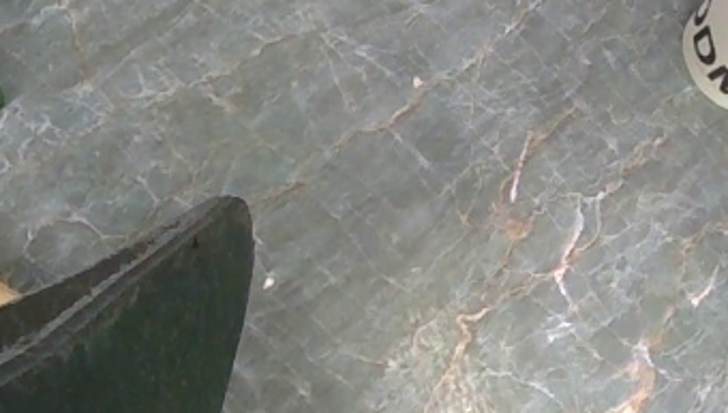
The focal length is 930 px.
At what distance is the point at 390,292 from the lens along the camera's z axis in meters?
0.388

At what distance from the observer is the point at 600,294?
15.99 inches

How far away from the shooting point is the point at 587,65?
429 millimetres

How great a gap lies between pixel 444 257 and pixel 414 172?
39mm

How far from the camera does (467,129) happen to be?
0.410 meters

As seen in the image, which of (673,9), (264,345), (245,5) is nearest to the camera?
(264,345)

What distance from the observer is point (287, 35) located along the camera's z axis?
402mm

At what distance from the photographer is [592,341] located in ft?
1.315

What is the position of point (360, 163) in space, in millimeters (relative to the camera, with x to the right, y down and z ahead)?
(0, -19, 397)

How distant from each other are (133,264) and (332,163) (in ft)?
0.908

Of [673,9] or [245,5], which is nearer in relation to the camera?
[245,5]

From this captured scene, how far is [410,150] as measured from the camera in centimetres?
40.2

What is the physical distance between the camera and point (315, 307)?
381mm

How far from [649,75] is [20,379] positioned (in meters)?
0.392

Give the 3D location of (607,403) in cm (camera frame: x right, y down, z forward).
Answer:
(10.5, 8.4, 39.7)

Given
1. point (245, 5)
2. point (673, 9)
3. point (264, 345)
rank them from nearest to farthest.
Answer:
1. point (264, 345)
2. point (245, 5)
3. point (673, 9)

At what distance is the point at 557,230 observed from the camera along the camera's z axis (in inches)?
16.06

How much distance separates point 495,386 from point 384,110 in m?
0.125

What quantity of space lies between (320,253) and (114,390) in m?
0.278

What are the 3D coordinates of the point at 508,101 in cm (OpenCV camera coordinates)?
(6.6, -4.8, 41.6)

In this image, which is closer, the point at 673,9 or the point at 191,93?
the point at 191,93

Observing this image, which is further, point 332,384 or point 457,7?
point 457,7

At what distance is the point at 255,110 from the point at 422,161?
0.073 meters
